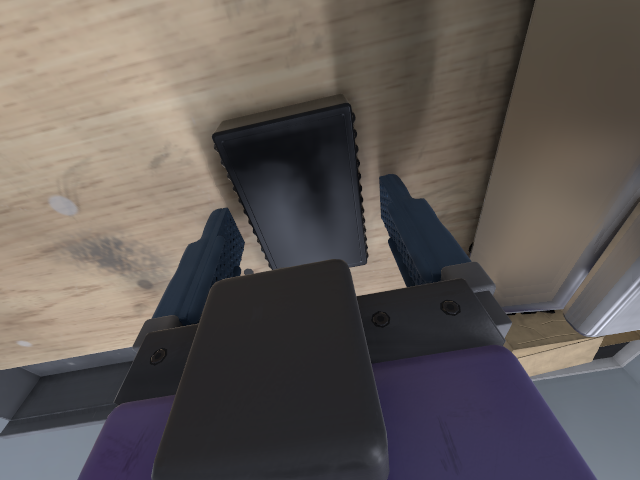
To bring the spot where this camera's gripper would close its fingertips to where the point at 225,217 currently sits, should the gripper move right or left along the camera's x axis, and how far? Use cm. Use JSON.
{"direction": "left", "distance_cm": 4.5}

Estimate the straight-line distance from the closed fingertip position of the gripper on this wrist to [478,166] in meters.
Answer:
0.113

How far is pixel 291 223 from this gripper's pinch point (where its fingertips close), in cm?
1.2

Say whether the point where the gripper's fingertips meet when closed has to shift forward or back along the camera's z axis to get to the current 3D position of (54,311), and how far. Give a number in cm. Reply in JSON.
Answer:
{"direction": "forward", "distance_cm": 6.6}

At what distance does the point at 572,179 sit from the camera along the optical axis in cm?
10.2

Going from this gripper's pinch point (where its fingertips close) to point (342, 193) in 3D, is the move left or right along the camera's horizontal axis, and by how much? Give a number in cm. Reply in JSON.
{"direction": "right", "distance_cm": 2.0}

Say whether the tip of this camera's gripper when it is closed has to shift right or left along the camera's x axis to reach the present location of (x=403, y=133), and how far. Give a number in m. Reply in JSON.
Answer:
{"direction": "right", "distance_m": 0.055}

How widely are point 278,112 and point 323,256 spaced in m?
0.092

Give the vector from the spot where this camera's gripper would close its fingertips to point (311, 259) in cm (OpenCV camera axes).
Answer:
(0.2, 3.0, 2.1)

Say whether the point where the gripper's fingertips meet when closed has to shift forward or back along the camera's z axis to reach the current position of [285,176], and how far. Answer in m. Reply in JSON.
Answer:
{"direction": "back", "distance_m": 0.019}

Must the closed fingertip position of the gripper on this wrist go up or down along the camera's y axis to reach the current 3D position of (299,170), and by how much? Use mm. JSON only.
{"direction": "up", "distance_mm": 19}

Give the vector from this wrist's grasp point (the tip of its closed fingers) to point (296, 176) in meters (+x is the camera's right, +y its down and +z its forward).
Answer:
(-0.005, -0.017, -0.019)

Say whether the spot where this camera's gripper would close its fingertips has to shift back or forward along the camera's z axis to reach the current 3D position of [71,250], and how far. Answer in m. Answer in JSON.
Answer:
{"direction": "forward", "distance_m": 0.026}

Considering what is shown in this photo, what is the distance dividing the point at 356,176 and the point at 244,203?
0.209ft

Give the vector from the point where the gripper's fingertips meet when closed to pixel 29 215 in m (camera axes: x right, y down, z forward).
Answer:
(-0.175, 0.002, 0.007)

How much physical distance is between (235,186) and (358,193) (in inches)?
2.65

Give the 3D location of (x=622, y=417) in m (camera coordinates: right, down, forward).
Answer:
(2.645, 1.552, 2.286)

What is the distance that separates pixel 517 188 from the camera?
0.435ft

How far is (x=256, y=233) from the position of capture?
0.160 meters

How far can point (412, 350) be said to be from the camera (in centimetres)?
6.0
